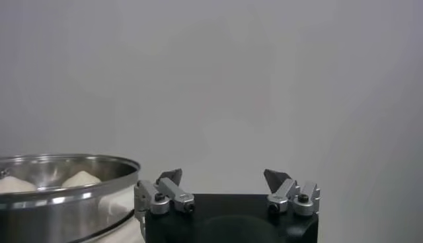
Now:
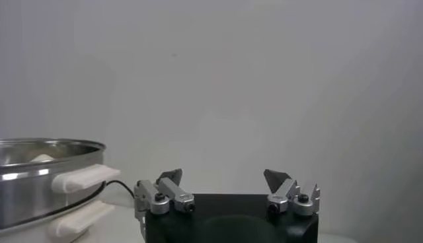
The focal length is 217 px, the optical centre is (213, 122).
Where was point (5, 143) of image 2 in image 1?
[49, 158]
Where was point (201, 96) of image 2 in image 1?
[229, 112]
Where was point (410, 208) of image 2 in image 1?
out of view
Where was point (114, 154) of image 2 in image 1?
[143, 167]
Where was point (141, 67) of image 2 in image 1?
[171, 83]
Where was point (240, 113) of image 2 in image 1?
[269, 130]
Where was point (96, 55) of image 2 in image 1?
[128, 71]
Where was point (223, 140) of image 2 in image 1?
[252, 157]
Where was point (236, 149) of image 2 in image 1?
[266, 166]
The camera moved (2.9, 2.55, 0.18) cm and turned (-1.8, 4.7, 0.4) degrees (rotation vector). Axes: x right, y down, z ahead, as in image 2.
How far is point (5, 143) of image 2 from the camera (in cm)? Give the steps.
Match in image 1: (49, 158)
Lens distortion: small
Without the rotation = (49, 158) rotated by (1.8, -4.7, -0.4) degrees = (20, 155)
Parallax in x = 20 - 5 = 15 px
Pixels from centre = 20 - 213 = -193 px
Depth = (focal length * move right - pixels from centre * move ahead) / parallax = (217 * 2.9 - (-193) * 0.18) / 15 = (629.3 - (-34.74)) / 15 = 664.04 / 15 = 44.3 cm
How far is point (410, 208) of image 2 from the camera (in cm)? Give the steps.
Match in image 1: out of view, so can't triangulate
Estimated depth ≈ 50.9 cm
